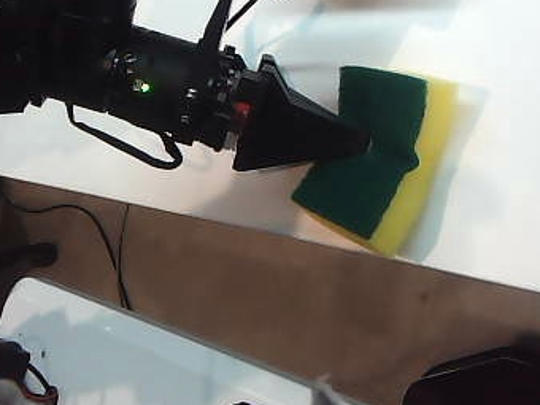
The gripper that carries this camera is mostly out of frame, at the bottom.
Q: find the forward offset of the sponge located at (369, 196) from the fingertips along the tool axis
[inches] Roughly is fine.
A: 10in
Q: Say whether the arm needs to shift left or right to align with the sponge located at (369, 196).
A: Right
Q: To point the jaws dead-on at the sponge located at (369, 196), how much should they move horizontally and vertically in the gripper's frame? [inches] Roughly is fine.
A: Right by 3in; down by 7in
